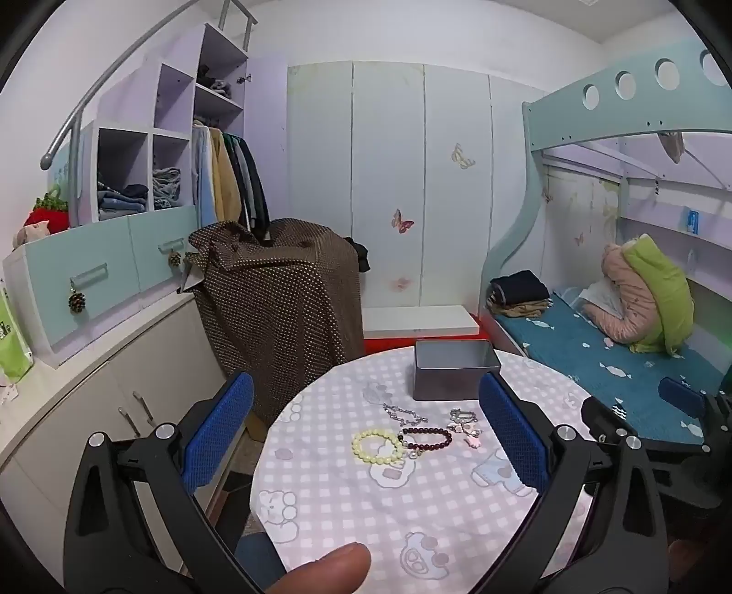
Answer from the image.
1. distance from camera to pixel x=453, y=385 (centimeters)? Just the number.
42.0
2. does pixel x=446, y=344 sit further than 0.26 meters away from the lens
Yes.
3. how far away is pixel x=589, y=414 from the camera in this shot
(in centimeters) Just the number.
11.4
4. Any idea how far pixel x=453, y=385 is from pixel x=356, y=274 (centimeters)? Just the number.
81.7
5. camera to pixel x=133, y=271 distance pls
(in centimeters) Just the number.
61.1
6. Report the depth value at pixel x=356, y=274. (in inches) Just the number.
46.6
